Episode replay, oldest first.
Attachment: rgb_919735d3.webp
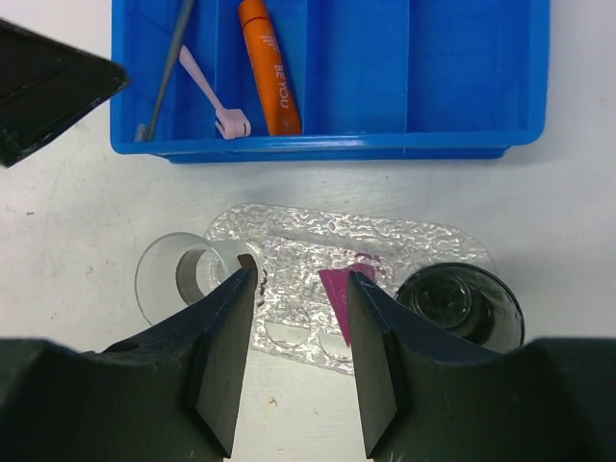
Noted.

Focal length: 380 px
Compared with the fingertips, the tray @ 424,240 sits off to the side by 11.2 cm right.
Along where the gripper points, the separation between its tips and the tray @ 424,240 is 13.6 cm.
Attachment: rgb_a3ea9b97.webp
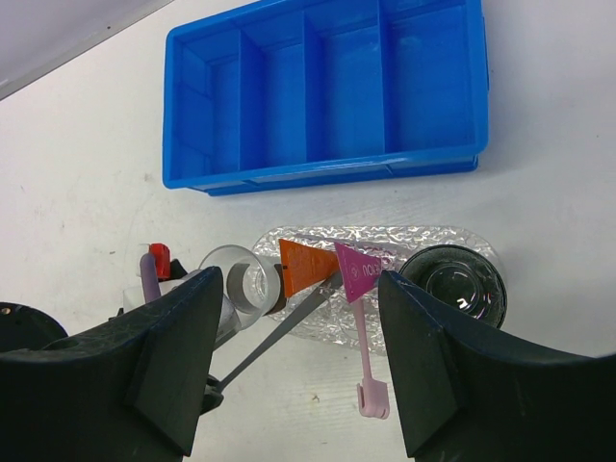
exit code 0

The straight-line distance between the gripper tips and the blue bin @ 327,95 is 35.6 cm.
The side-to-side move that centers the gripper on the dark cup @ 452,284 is 14.3 cm right.
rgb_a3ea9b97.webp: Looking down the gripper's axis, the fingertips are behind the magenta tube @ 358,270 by 8.7 cm.
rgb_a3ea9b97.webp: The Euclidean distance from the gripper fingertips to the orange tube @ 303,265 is 17.0 cm.
